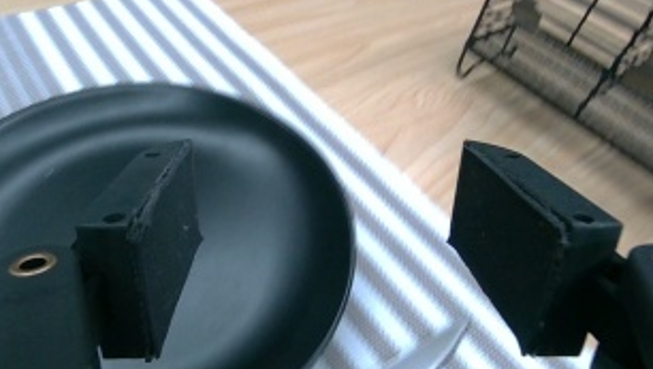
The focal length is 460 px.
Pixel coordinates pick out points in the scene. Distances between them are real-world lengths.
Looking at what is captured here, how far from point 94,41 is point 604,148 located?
393 mm

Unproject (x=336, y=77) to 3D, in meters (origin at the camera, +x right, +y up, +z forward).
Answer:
(0.007, 0.083, 0.362)

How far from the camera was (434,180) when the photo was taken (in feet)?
1.00

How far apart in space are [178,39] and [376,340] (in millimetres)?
278

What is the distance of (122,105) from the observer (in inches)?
10.81

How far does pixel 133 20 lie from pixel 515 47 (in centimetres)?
32.6

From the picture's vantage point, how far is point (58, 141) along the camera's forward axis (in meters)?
0.26

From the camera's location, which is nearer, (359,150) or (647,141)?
(359,150)

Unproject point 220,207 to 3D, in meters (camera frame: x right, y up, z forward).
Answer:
(-0.059, -0.013, 0.256)

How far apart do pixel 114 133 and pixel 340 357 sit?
0.18m

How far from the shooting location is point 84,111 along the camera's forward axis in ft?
0.87

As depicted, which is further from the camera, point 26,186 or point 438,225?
point 438,225

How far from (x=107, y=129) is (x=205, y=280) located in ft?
0.38

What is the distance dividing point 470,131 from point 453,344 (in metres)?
0.17

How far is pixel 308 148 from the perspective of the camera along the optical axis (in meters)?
0.27

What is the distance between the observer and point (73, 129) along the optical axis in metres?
0.26

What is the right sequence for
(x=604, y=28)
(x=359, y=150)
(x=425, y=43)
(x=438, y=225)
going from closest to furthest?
(x=438, y=225) → (x=359, y=150) → (x=425, y=43) → (x=604, y=28)

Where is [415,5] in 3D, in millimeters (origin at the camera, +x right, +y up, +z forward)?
(86, 175, 461)

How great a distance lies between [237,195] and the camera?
26.2 cm

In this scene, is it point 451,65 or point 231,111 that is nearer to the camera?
point 231,111

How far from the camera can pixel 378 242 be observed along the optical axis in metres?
0.27

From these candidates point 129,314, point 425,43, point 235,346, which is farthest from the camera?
point 425,43

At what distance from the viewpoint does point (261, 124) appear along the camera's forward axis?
0.28 metres
